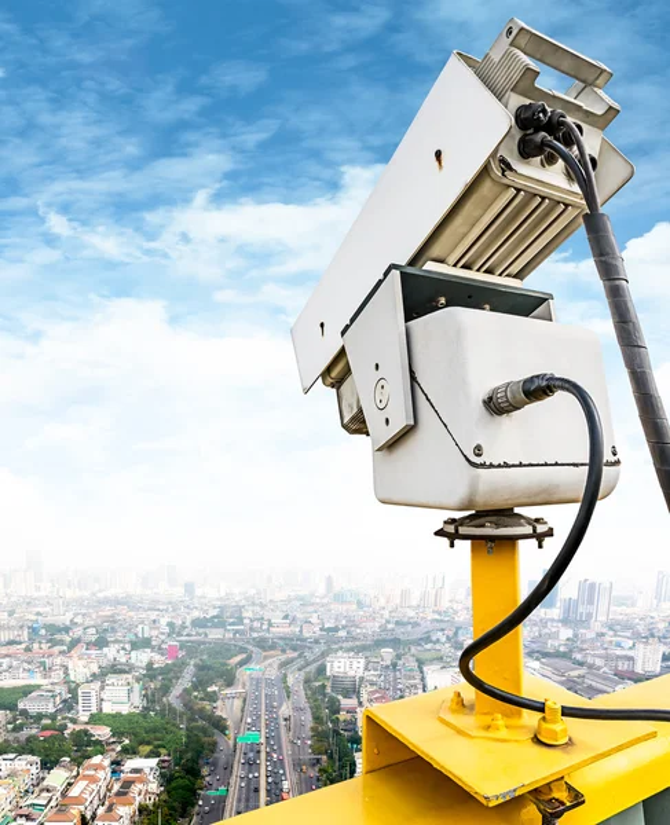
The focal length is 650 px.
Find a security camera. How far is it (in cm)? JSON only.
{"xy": [471, 288], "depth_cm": 72.9}
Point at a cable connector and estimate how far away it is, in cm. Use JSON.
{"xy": [519, 393], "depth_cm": 57.9}
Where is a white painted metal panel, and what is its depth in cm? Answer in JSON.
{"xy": [402, 206], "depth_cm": 74.6}
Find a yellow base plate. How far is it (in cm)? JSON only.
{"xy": [490, 754], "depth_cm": 59.2}
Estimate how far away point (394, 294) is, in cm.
68.1
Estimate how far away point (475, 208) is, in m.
0.68
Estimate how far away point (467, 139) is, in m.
0.64
